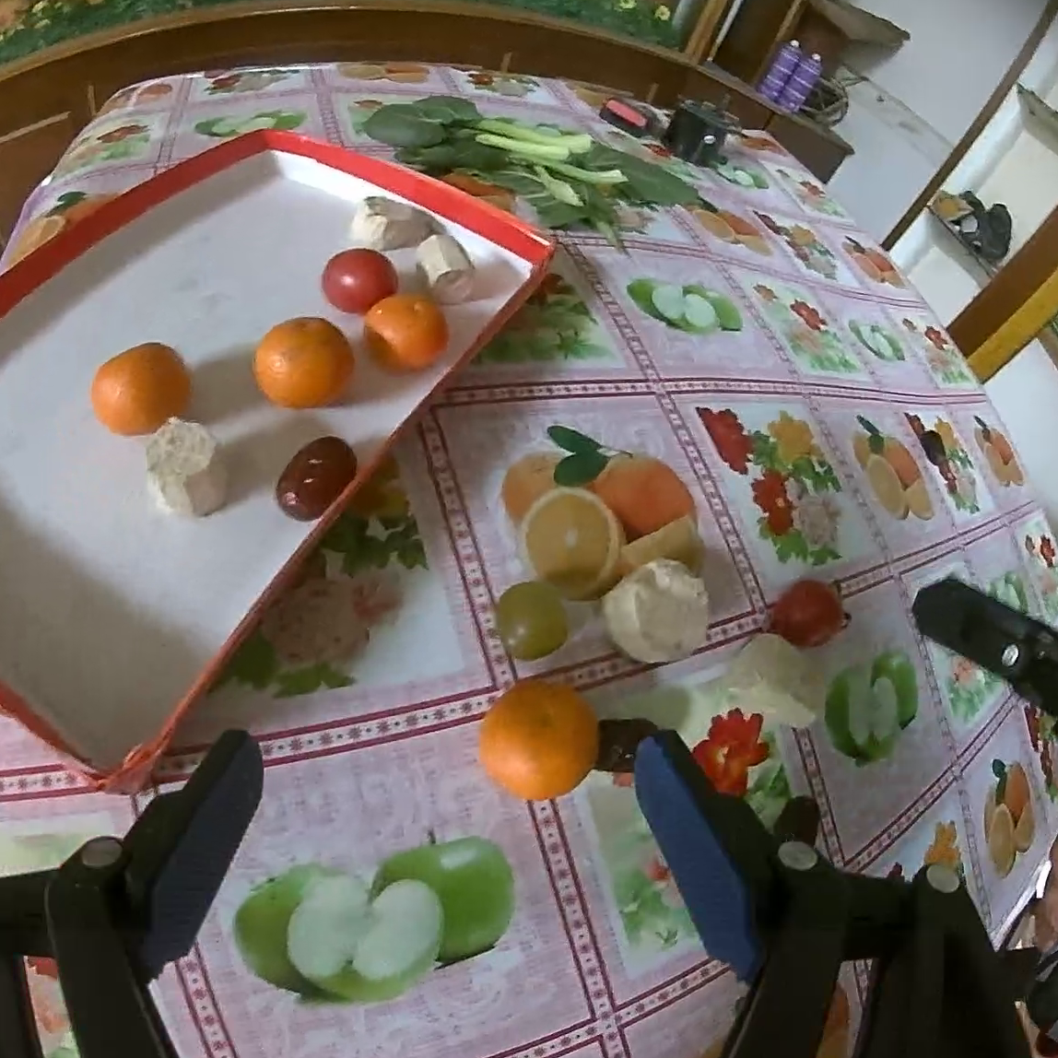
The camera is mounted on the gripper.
If you cut the picture in two and binned the half without the red tomato located at (355, 276), which half, left or right, did you bin? -> Right.
If the red tomato located at (355, 276) and the green grape located at (529, 612) were packed into a tray keeping their left-to-right order from the photo, which end would the green grape located at (529, 612) go in, right or left? -> Right.
If the two vertical halves of the frame changed places, would the part of the red-rimmed white tray located at (94, 612) be found to the left of the centre line? -> No.
